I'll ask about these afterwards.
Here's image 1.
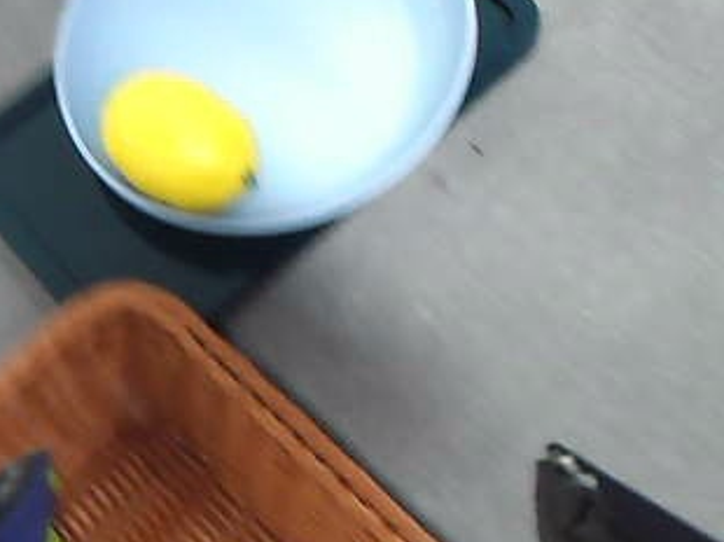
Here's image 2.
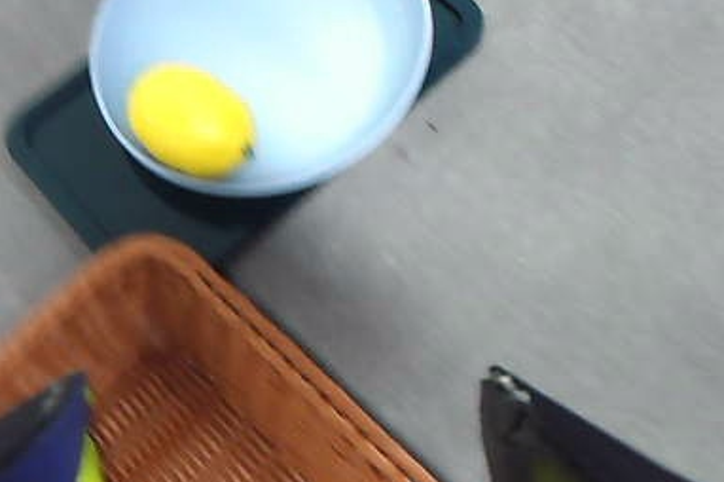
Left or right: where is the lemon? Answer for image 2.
left
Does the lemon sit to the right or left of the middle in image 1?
left
